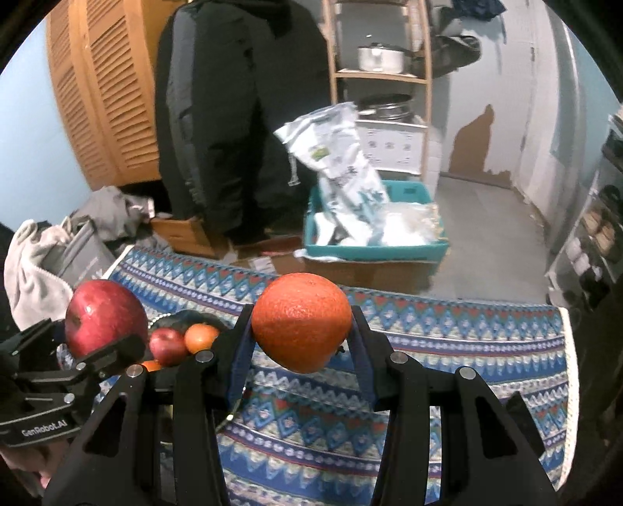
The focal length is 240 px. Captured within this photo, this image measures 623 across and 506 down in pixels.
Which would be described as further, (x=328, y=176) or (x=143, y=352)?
(x=328, y=176)

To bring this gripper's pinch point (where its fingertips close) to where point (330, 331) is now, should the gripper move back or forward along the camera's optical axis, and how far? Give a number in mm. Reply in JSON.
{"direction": "back", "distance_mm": 40}

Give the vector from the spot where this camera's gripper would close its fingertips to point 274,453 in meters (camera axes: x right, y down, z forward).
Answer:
(-0.036, 0.226, 0.100)

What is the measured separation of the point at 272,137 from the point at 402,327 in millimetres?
519

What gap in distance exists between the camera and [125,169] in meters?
0.756

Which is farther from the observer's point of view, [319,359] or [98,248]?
[98,248]

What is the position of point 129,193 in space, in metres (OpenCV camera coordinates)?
(-0.824, -0.279, 0.910)

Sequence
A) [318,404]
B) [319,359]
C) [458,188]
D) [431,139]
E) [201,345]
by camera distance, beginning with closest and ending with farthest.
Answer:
[319,359]
[318,404]
[201,345]
[431,139]
[458,188]

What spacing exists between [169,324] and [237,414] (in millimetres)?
204

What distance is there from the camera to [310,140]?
48.9cm

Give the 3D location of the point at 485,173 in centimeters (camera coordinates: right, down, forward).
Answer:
(130.5, -55.9, 126.5)

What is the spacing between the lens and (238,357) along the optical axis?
0.078m

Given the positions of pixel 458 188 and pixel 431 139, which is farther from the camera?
pixel 458 188

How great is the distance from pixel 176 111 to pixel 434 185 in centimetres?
111.9

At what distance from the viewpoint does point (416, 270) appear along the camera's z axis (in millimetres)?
551

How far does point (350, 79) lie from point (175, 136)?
2.297 ft

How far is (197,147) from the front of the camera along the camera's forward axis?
20.35 inches

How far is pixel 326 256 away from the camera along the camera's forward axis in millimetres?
550

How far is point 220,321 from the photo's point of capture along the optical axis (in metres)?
0.365

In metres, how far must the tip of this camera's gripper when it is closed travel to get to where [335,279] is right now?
0.482

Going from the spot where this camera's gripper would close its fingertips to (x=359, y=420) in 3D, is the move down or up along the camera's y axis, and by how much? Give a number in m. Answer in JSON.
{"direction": "down", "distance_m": 0.199}

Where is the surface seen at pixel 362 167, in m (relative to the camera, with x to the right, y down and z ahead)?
(0.165, -0.230, 0.609)

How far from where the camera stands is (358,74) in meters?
0.540

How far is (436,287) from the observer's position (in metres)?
0.818

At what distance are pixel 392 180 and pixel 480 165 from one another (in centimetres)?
114.8

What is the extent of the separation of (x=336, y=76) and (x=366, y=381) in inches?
29.14

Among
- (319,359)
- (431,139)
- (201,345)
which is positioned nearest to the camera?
(319,359)
